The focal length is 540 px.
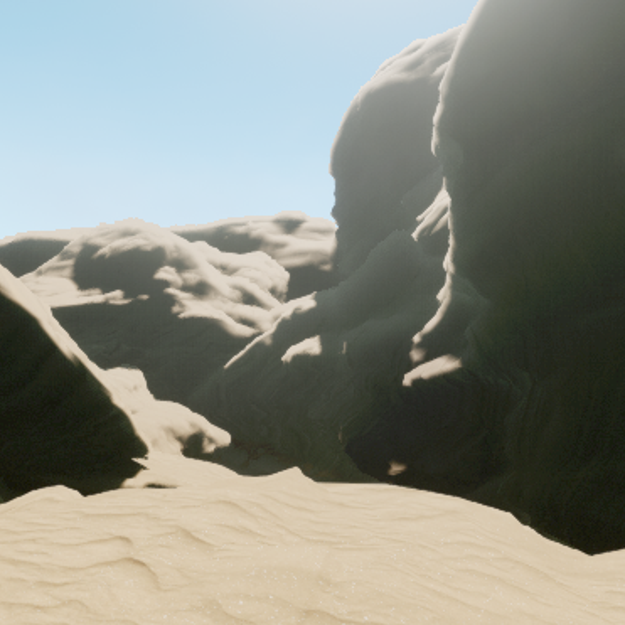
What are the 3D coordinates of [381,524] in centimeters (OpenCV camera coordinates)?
(61, 198, 521)

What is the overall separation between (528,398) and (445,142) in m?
15.8

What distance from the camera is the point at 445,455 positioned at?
34.1 meters

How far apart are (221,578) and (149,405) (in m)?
46.6

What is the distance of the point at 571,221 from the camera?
79.0 ft

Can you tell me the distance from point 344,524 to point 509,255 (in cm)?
2419

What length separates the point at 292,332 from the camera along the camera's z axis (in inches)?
2466

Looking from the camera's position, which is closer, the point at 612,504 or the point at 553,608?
the point at 553,608

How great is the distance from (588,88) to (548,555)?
80.8ft

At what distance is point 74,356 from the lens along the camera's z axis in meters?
12.4

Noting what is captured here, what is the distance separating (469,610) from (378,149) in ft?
267

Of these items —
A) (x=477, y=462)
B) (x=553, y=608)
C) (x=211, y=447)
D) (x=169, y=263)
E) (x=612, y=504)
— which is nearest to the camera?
(x=553, y=608)

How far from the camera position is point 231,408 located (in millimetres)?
60878

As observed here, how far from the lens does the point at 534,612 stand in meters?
4.26

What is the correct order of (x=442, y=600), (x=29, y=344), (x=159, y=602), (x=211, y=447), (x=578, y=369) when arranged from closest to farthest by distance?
(x=159, y=602), (x=442, y=600), (x=29, y=344), (x=578, y=369), (x=211, y=447)

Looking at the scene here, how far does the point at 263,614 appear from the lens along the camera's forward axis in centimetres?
330

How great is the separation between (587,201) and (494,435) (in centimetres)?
1509

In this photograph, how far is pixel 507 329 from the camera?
2705 cm

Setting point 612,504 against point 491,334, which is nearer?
point 612,504

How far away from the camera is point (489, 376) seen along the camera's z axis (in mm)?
31795

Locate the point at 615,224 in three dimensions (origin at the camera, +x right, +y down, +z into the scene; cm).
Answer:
(1153, -343, 2271)

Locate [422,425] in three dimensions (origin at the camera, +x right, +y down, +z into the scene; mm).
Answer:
(7057, 7548, 37760)
